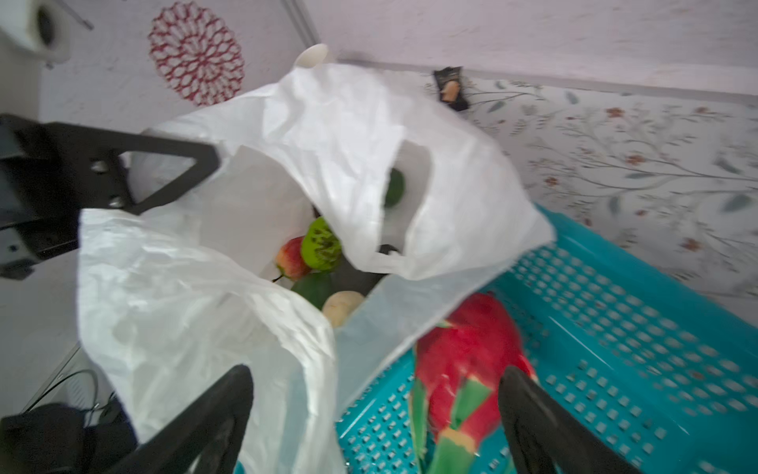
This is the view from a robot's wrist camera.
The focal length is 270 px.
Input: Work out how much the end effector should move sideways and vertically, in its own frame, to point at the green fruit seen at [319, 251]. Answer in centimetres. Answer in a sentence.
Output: You'd move 7.0cm left and 9.1cm down.
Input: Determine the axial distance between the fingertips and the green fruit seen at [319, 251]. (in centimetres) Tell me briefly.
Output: Approximately 23.7cm.
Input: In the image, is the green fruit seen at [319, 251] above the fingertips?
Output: Yes.
